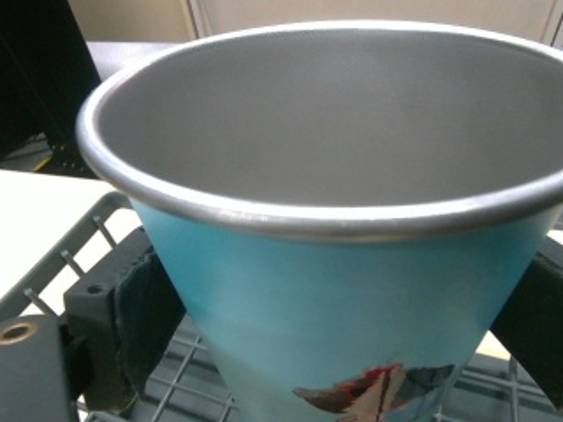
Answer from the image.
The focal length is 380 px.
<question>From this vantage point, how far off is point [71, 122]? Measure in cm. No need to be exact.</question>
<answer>Somewhere near 132 cm.</answer>
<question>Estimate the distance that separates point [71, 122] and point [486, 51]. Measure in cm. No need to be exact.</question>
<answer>Best guess: 148 cm.</answer>
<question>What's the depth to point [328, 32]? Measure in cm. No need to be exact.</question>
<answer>That's 9 cm.</answer>
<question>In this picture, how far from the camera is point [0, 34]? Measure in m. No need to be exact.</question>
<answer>About 1.09 m from the camera.</answer>
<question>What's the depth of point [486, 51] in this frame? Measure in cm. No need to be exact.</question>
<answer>I'd estimate 7 cm.</answer>
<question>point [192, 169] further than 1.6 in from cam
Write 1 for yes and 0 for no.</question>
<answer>1</answer>
